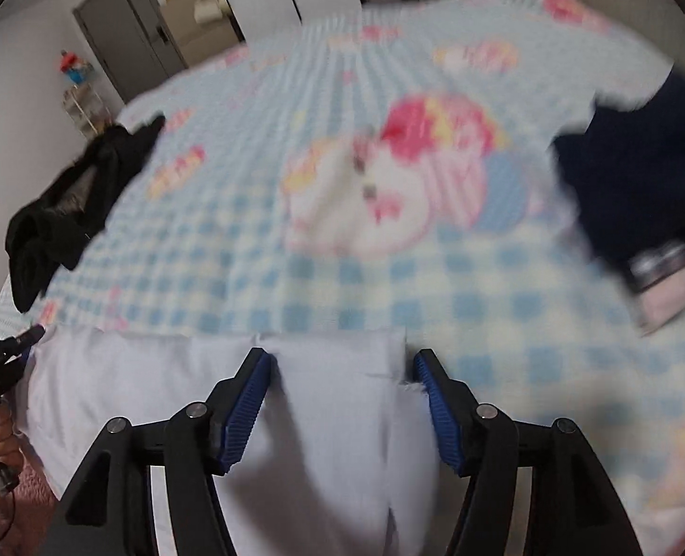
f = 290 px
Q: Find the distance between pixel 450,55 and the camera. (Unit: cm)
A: Around 34.4 centimeters.
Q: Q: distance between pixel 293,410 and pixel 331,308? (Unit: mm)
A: ~57 millimeters
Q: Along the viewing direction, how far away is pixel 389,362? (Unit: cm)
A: Around 10.6 centimeters.
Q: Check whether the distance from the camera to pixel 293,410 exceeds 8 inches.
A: no
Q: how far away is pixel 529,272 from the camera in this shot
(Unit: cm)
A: 12.1 centimeters.
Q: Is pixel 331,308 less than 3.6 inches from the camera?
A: no
